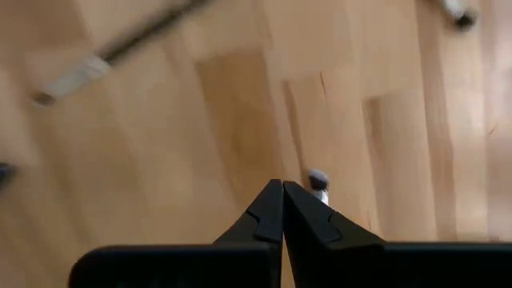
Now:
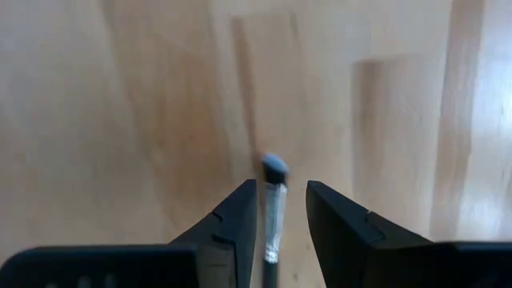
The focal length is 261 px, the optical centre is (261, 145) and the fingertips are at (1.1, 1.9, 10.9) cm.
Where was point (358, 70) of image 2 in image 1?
[367, 102]
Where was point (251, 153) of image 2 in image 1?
[301, 169]
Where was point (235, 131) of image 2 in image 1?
[289, 155]
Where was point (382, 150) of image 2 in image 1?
[390, 157]
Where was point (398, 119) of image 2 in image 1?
[398, 134]
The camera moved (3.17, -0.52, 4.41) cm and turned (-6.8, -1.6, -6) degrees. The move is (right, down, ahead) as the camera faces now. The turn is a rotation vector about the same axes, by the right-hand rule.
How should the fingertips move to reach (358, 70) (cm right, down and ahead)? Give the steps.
Match in image 1: (367, 102)
Lens distortion: small
Without the rotation = (367, 102) rotated by (6.8, 1.6, 6) degrees = (384, 81)
Parallax in x = 384 − 358 = 26 px
Pixels from centre = 384 − 261 = 123 px
Depth = (focal length × move right − pixels from centre × move ahead) ÷ parallax = (261 × 3.17 − 123 × 4.41) ÷ 26 = (827.37 − 542.43) ÷ 26 = 284.94 ÷ 26 = 11.0 cm
Right of the camera = (x − centre x) × depth ÷ focal length = (358 − 261) × 11.0 ÷ 261 = 4.1 cm
Down from the camera = (y − centre y) × depth ÷ focal length = (70 − 145) × 11.0 ÷ 261 = -3.2 cm
From the fingertips = (right, down, depth) − fingertips = (4.1, -3.2, 11.0) − (1.1, 1.9, 10.9) = (3.0, -5.1, 0.1) cm
Between the fingers? no
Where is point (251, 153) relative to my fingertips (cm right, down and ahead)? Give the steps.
Match in image 1: (301, 169)
Lens distortion: small
Without the rotation = (301, 169) rotated by (6.8, 1.6, 6) degrees = (307, 142)
Parallax in x = 307 − 251 = 56 px
Pixels from centre = 307 − 261 = 46 px
Depth = (focal length × move right − pixels from centre × move ahead) ÷ parallax = (261 × 3.17 − 46 × 4.41) ÷ 56 = (827.37 − 202.86) ÷ 56 = 624.51 ÷ 56 = 11.2 cm
Right of the camera = (x − centre x) × depth ÷ focal length = (251 − 261) × 11.2 ÷ 261 = -0.4 cm
Down from the camera = (y − centre y) × depth ÷ focal length = (153 − 145) × 11.2 ÷ 261 = 0.3 cm
From the fingertips = (right, down, depth) − fingertips = (-0.4, 0.3, 11.2) − (1.1, 1.9, 10.9) = (-1.5, -1.6, 0.3) cm
Between the fingers? maybe
